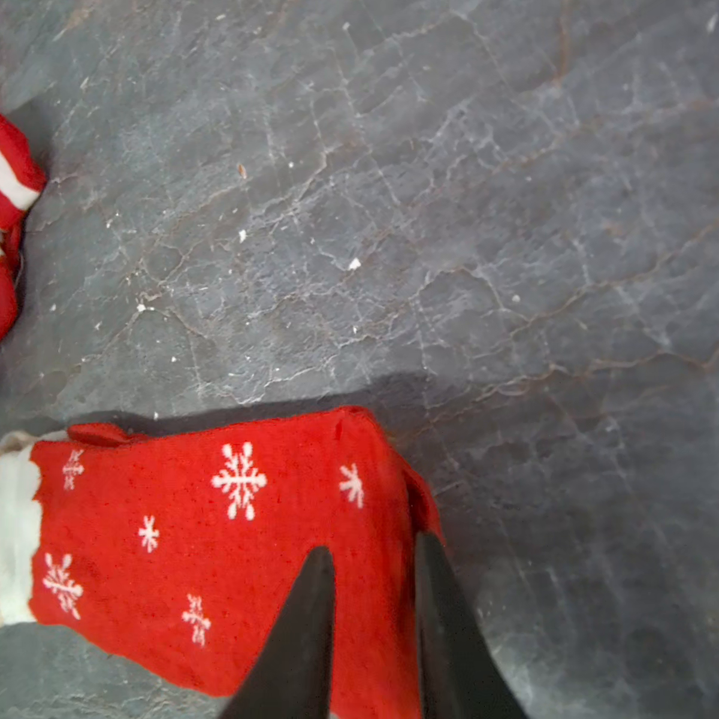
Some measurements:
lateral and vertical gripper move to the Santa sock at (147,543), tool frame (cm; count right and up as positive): -7.8, -3.2
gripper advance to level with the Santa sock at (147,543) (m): 0.035
